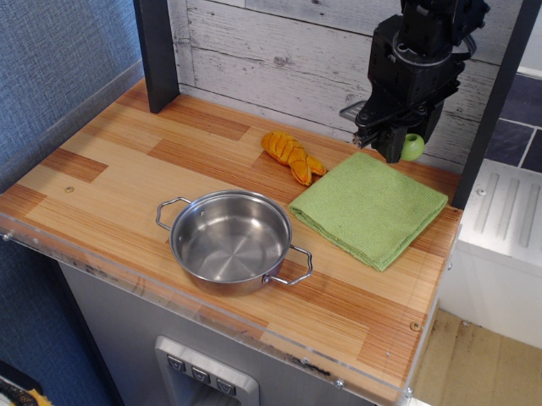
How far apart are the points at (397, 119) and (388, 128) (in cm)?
1.4
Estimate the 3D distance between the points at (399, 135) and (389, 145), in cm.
1.1
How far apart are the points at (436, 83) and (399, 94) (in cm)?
2.8
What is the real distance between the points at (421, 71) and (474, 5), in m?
0.053
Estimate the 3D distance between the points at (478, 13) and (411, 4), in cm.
4.4
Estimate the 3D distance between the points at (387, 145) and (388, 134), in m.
0.011
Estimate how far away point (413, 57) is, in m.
0.342
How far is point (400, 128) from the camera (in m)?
0.389
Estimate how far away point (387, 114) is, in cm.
37.6
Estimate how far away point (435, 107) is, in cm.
40.0
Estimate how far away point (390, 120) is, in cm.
38.9
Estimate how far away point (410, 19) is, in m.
0.329
